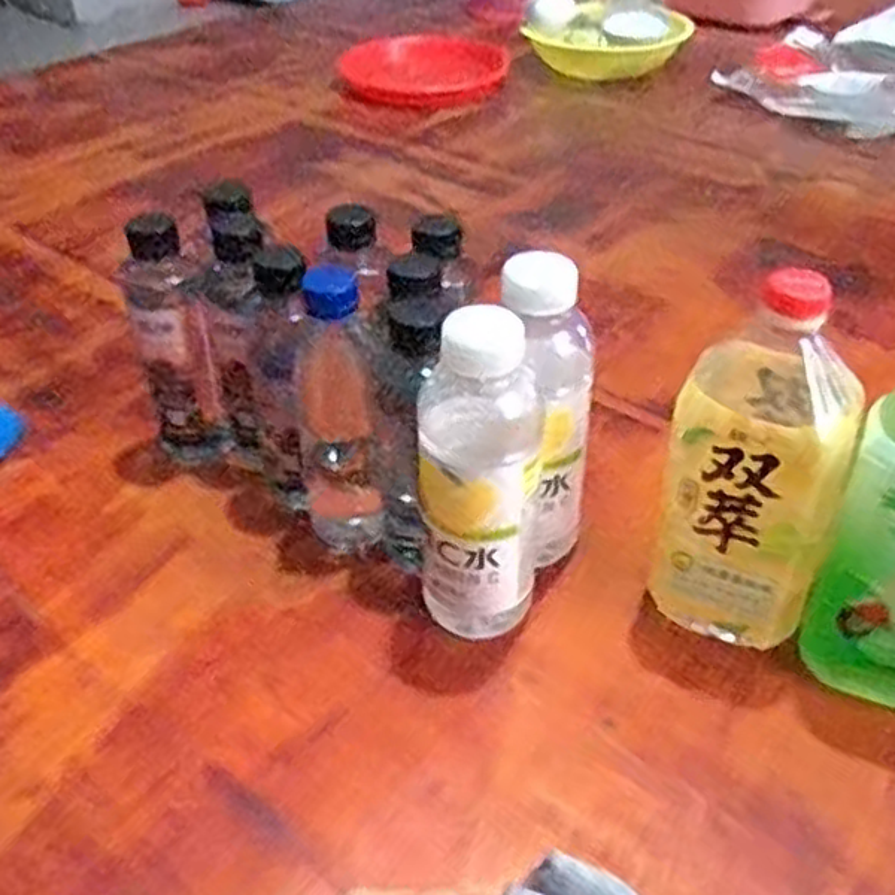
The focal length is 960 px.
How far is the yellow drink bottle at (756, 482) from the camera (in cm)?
51.6
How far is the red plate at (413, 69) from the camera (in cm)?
145.3
